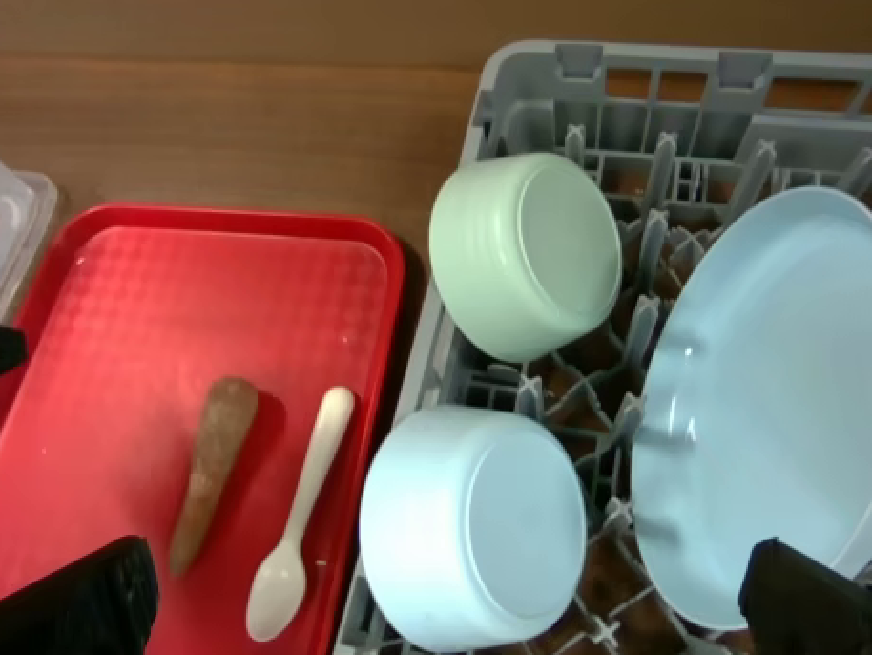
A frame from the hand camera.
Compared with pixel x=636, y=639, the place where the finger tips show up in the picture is higher.
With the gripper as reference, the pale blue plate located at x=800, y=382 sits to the right.
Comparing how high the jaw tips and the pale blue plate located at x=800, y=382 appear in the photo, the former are lower.
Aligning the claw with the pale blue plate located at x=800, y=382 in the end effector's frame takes 0.153 metres right and 0.057 metres down.
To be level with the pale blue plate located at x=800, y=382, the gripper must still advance 0.168 metres.
